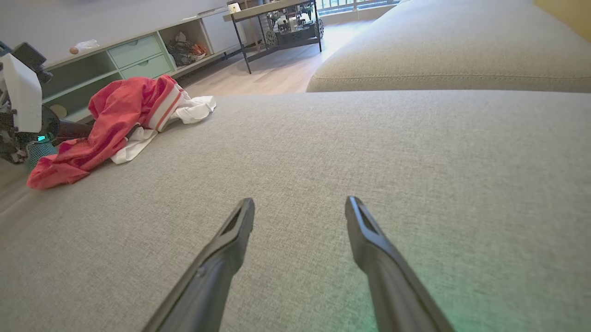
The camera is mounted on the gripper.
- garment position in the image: <115, 115>
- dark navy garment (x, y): dark navy garment not visible
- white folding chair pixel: no white folding chair in view
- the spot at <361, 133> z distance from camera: 19.8 cm
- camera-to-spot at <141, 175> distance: 22.5 cm
